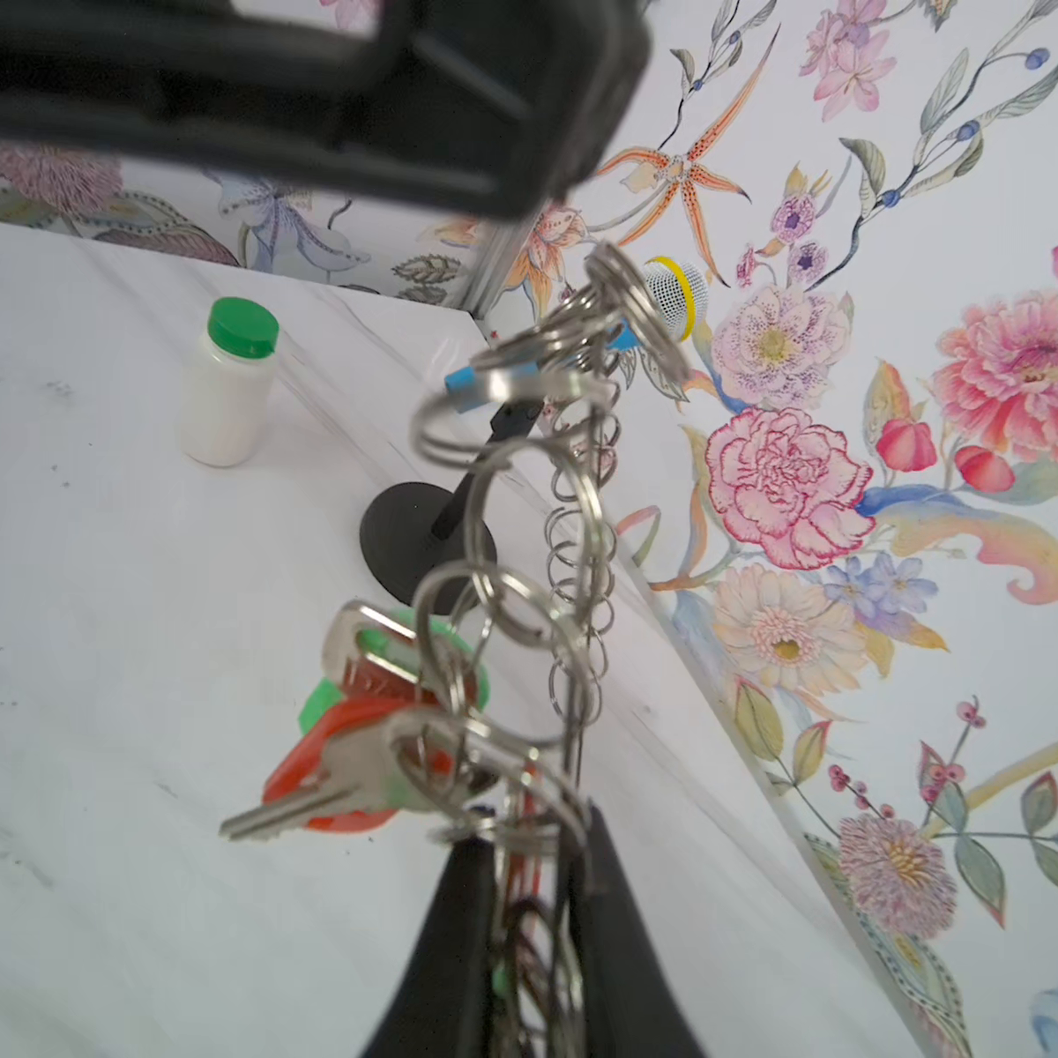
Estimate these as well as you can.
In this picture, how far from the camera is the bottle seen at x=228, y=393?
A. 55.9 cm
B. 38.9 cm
B.
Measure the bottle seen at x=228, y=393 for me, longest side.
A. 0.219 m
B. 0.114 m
B.
